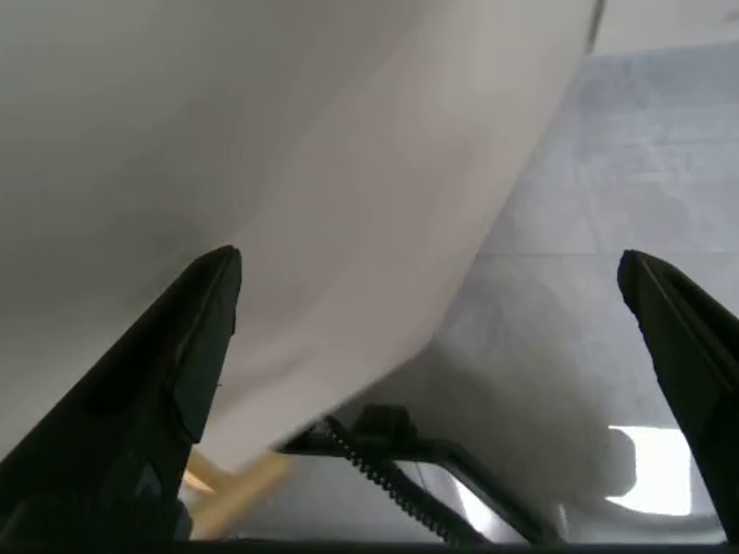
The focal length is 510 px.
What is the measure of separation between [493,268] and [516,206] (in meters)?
0.091

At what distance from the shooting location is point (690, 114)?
0.617 meters

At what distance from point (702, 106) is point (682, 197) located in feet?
0.388

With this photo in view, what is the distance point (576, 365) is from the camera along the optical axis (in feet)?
2.144

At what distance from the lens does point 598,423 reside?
645mm

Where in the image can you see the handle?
(239, 477)

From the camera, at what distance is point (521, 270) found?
68.2 centimetres

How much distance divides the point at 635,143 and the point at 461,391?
40.9 cm

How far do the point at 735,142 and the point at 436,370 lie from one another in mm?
487

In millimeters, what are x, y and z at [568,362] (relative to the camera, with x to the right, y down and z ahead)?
(267, 115, 657)

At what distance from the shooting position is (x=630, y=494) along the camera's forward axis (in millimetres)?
636

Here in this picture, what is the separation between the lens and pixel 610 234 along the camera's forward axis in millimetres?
645

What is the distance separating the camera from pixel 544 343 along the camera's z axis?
66.8 centimetres

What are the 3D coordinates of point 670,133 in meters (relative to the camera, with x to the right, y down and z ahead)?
(0.389, -0.186, 0.624)

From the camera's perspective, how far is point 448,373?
71.5cm
